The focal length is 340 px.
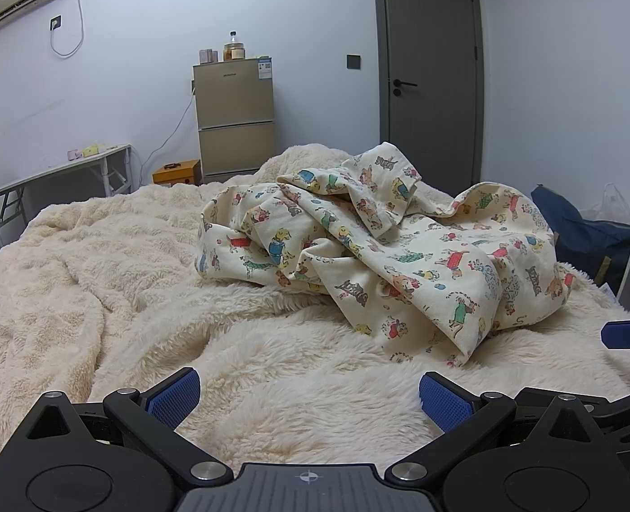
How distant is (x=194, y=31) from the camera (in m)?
1.690

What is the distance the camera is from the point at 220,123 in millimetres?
1553

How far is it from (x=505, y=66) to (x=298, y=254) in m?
2.606

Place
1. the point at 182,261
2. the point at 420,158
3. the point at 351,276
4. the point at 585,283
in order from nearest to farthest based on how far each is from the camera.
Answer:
1. the point at 351,276
2. the point at 585,283
3. the point at 182,261
4. the point at 420,158

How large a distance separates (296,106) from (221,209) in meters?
2.042

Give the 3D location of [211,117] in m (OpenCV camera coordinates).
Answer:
(-0.501, -0.695, 1.532)

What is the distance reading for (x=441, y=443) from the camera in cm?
6.6

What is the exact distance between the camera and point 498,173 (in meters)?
2.240

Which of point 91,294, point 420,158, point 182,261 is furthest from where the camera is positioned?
point 420,158

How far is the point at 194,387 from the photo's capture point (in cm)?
11.8

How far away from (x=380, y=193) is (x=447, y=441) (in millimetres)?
238

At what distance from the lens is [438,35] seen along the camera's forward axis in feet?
6.556

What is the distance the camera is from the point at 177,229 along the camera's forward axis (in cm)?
74.8

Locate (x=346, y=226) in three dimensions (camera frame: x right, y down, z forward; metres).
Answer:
(0.018, -0.017, 0.196)

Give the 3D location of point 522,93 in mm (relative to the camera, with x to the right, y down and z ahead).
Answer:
(1399, -1158, 1809)

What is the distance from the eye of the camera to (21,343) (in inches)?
10.65

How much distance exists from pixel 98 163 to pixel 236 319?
1761 mm

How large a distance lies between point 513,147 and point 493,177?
331mm

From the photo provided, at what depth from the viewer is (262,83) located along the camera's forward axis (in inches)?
60.42

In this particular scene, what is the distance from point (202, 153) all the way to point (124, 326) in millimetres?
1427

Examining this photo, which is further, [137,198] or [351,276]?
[137,198]

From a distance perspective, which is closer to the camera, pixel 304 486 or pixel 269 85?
pixel 304 486

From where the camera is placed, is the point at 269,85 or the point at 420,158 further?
the point at 420,158
